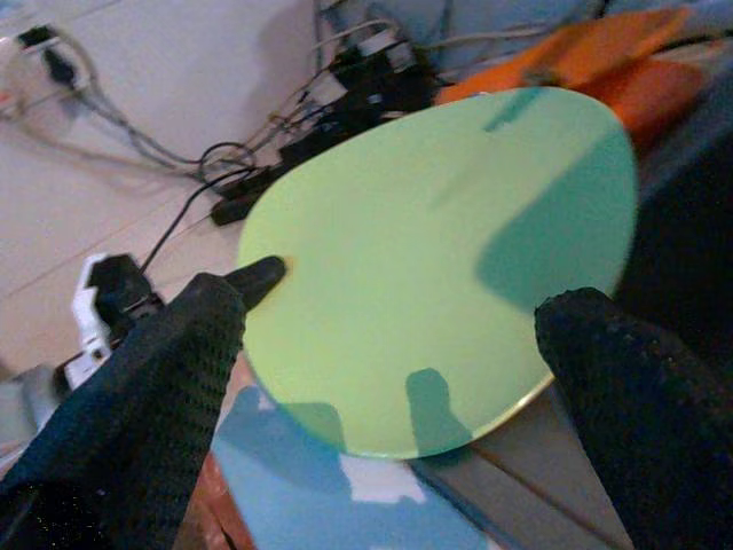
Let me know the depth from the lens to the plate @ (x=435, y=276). 0.222 metres
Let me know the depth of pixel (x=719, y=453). 0.055 metres
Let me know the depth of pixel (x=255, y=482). 0.220 metres
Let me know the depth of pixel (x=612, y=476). 0.074 metres
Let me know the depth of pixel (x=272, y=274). 0.282 metres
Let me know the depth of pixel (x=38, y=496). 0.051 metres
